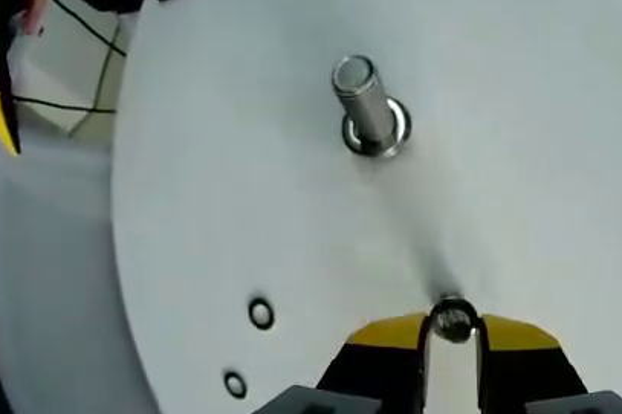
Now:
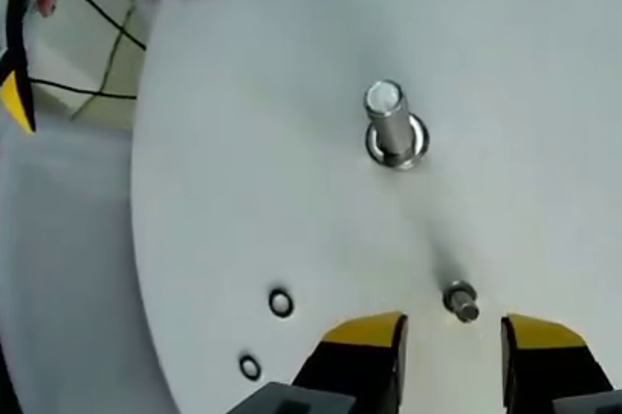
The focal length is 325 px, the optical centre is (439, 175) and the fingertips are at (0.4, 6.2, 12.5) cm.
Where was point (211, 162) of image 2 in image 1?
[189, 169]
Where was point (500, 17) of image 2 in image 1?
[482, 1]
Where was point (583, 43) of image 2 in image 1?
[569, 24]
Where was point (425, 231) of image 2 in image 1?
[410, 227]
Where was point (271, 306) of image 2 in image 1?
[252, 318]
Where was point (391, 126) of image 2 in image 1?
[367, 108]
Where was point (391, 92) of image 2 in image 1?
[361, 67]
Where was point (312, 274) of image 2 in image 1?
[294, 282]
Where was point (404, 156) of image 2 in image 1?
[385, 144]
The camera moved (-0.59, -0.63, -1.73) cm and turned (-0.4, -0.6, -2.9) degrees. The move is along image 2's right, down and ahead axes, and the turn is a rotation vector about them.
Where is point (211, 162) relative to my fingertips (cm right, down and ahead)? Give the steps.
In image 1: (189, 169)
Lens distortion: too large to triangulate
Estimated depth ≈ 20.0 cm
Right of the camera ≈ -17.1 cm
Down from the camera ≈ -1.0 cm
Offset = (right, down, depth) - fingertips = (-17.1, -1.0, 20.0) - (0.4, 6.2, 12.5) = (-17.5, -7.2, 7.5) cm
Between the fingers? no
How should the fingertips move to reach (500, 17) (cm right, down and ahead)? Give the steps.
In image 1: (482, 1)
Lens distortion: too large to triangulate
Estimated depth ≈ 23.3 cm
Right of the camera ≈ 4.8 cm
Down from the camera ≈ -12.6 cm
Offset = (right, down, depth) - fingertips = (4.8, -12.6, 23.3) - (0.4, 6.2, 12.5) = (4.4, -18.8, 10.8) cm
Between the fingers? no
